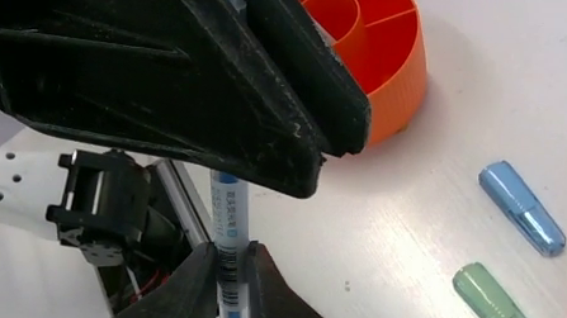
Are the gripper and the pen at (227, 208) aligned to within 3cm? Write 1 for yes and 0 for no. 1
